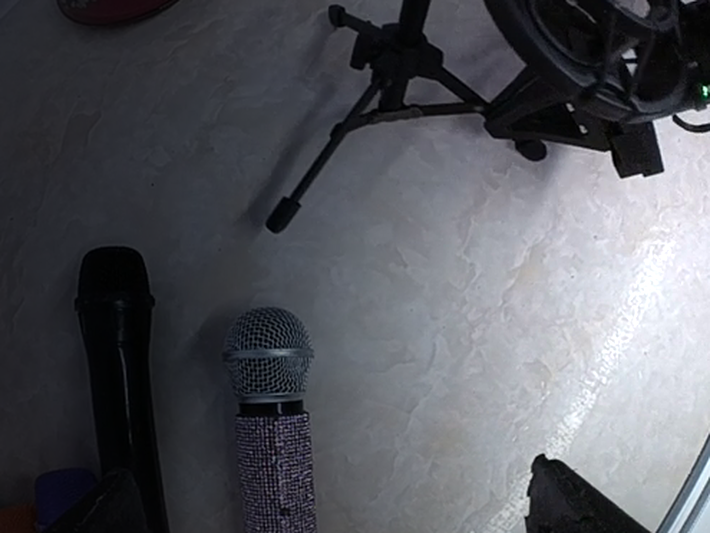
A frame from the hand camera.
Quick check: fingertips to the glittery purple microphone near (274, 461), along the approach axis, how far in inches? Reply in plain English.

4.2 in from the fingertips.

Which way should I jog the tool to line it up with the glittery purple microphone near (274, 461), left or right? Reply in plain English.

Left, I think.

